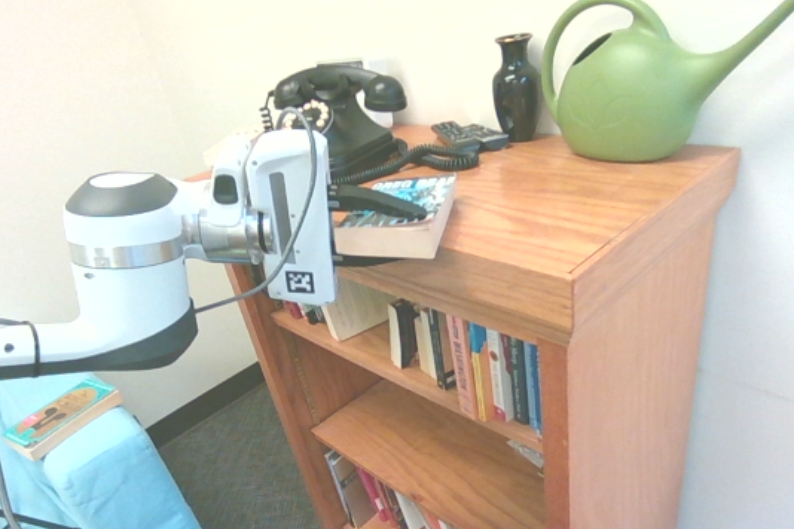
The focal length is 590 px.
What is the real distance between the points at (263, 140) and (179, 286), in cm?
15.9
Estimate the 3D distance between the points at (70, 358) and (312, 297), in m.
0.250
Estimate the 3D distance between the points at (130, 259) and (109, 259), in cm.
1.6
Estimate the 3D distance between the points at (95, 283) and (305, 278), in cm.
21.1
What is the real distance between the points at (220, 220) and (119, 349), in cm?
15.4
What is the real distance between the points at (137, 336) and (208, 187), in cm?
16.6
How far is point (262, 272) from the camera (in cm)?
67.2
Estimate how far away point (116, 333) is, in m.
0.529
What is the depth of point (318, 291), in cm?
66.8
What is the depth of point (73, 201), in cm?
49.9
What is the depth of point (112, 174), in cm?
54.0
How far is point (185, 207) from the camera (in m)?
0.576
